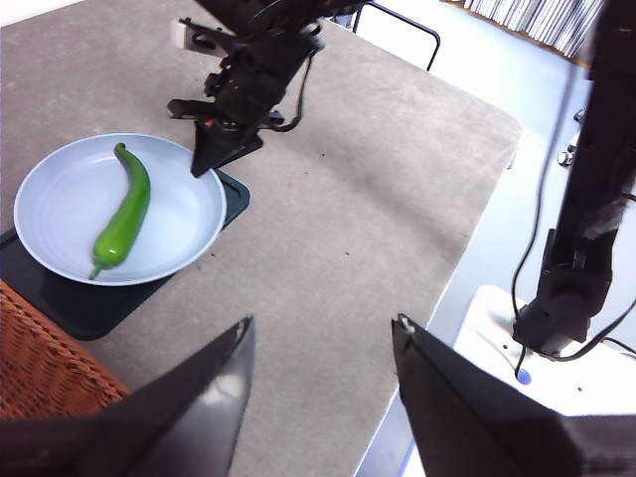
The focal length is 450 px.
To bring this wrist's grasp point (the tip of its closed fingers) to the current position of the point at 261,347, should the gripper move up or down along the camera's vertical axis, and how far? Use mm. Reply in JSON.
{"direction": "down", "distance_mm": 87}

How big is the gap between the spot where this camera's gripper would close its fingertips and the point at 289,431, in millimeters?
334

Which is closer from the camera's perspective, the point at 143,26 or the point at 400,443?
the point at 400,443

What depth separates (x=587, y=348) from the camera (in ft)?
1.762

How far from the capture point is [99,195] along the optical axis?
21.24 inches

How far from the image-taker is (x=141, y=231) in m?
0.522

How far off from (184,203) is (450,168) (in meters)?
0.426

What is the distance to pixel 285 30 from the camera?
1.315ft

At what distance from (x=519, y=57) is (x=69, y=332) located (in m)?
2.819

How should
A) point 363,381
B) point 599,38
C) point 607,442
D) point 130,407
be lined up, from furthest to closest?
point 363,381, point 599,38, point 130,407, point 607,442

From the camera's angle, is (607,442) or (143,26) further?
(143,26)

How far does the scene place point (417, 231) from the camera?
63.2 cm

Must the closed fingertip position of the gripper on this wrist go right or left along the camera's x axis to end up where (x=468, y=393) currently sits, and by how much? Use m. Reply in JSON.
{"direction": "right", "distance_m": 0.027}

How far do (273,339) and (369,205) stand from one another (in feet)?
0.831

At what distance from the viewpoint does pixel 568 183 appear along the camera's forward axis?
0.433m

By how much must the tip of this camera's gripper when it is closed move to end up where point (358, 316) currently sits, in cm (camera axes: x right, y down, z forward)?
(3.8, 6.3, 39.0)

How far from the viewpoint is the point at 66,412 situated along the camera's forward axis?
1.262ft

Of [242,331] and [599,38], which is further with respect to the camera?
[599,38]

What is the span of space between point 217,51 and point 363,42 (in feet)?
1.823

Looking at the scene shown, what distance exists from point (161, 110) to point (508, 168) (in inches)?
24.08

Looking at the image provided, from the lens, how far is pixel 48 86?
648 mm

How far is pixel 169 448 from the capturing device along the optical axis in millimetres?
76

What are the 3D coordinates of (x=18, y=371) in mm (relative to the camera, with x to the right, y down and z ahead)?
(-267, 115, 394)

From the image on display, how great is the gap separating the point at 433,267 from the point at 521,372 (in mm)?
160

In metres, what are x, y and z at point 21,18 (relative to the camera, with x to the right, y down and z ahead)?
(-0.496, -0.361, 0.733)

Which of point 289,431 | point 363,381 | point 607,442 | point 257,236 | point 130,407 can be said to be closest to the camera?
point 607,442

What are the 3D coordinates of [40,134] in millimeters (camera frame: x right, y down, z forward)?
(-370, -136, 588)
